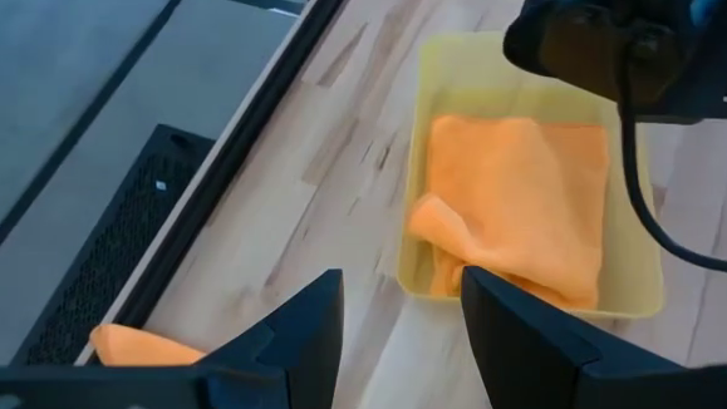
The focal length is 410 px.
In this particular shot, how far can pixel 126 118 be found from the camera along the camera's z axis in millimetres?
1670

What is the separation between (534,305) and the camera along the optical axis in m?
0.080

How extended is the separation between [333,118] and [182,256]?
218 millimetres

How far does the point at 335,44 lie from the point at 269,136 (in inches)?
5.63

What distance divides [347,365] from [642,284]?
260 millimetres

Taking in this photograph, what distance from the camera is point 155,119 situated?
1636 millimetres

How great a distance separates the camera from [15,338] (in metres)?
1.376

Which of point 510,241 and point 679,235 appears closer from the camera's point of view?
point 510,241

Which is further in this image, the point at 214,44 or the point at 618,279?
the point at 214,44

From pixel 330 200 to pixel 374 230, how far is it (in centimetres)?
5.7

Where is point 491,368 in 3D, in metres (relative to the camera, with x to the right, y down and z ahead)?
(0.027, 0.035, 0.086)

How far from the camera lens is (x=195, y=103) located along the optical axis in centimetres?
162.9

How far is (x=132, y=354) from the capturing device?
1.189 feet

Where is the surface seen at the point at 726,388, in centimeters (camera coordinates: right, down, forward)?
(3.3, 1.7, 3.6)

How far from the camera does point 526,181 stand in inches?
13.74

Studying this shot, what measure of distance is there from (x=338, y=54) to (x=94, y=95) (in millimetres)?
1723

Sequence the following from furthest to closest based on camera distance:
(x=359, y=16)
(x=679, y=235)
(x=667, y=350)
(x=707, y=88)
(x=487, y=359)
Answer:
1. (x=359, y=16)
2. (x=679, y=235)
3. (x=667, y=350)
4. (x=707, y=88)
5. (x=487, y=359)

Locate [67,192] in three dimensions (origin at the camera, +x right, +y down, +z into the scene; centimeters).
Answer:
(-116.0, -4.6, 157.7)

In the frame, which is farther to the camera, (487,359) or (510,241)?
(510,241)

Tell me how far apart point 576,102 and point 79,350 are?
0.844 meters

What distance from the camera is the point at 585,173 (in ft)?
1.179

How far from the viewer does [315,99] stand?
0.470 meters

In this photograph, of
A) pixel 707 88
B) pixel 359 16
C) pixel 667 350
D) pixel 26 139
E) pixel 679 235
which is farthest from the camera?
pixel 26 139
